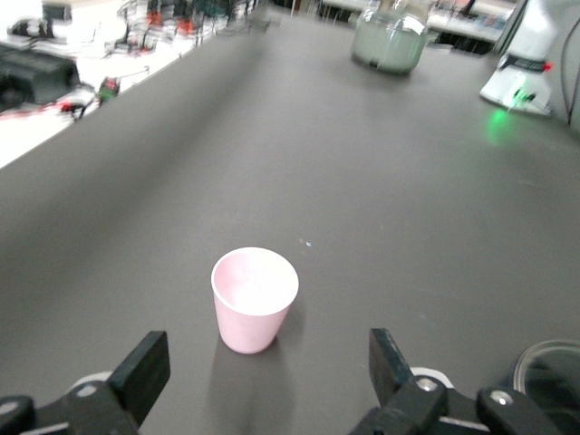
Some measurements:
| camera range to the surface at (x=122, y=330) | 338 millimetres |
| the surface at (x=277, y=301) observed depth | 341 millimetres |
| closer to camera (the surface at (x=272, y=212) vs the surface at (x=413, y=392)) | the surface at (x=413, y=392) |
